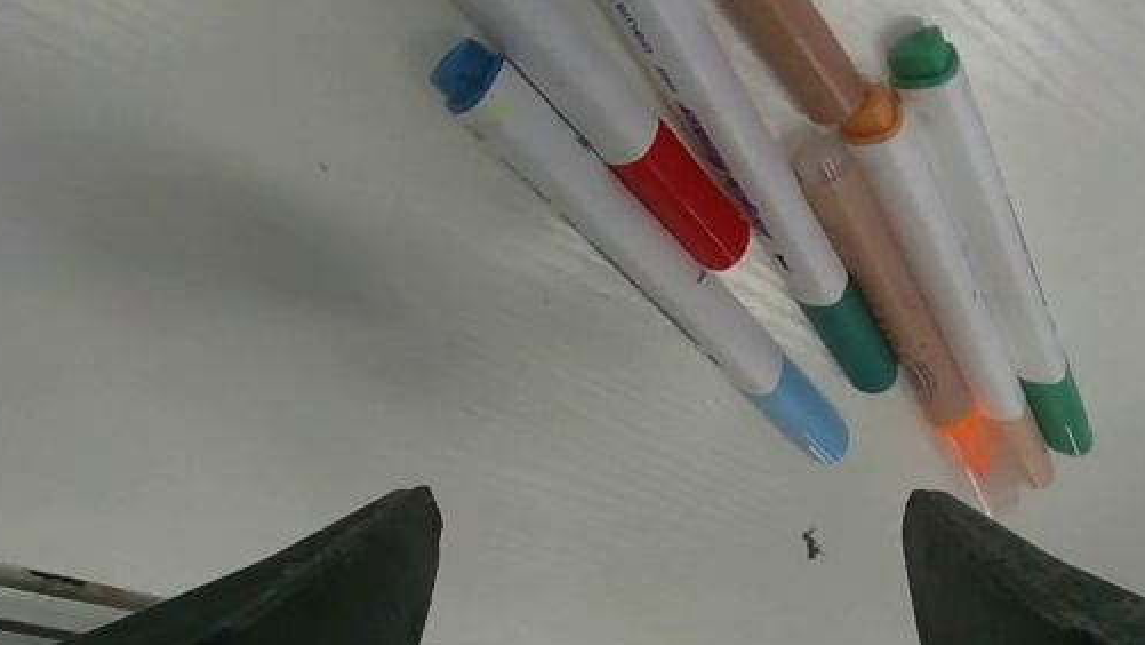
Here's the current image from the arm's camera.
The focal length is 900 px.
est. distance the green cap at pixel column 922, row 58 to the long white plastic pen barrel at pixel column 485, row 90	3in
